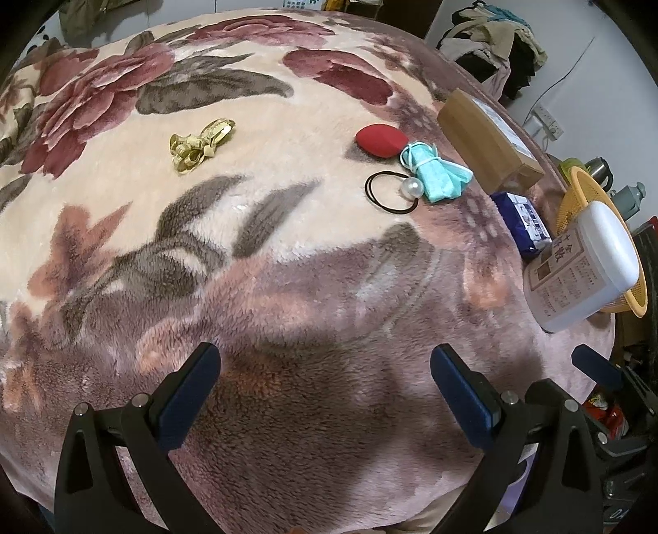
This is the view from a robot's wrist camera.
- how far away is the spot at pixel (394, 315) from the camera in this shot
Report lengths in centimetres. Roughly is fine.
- That's 20 centimetres.
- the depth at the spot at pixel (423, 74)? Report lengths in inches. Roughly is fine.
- That's 15 inches.
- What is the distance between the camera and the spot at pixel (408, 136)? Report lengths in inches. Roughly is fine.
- Approximately 11 inches.
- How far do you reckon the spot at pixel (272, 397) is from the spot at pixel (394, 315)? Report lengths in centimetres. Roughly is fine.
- Looks like 11 centimetres.
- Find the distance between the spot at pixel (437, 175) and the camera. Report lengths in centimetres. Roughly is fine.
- 23 centimetres or so.
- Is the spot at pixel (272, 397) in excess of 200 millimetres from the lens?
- no
